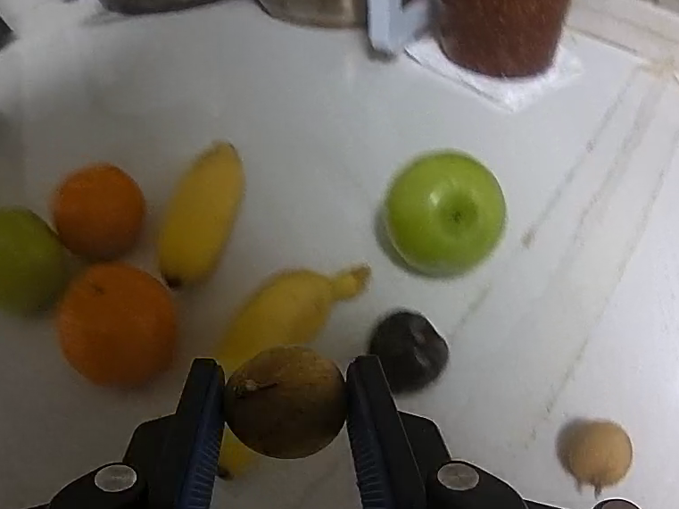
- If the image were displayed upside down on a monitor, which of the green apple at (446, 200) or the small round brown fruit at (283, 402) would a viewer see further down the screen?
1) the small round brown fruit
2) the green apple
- 2)
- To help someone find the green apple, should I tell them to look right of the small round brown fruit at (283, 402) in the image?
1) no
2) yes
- 2)
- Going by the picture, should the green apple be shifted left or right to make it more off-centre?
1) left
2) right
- 2)
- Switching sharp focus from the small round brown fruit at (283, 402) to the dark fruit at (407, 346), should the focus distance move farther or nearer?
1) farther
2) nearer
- 1)
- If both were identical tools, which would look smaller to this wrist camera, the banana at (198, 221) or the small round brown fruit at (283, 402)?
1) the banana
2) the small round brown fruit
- 1)
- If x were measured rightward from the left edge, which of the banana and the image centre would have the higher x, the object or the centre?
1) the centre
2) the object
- 1)
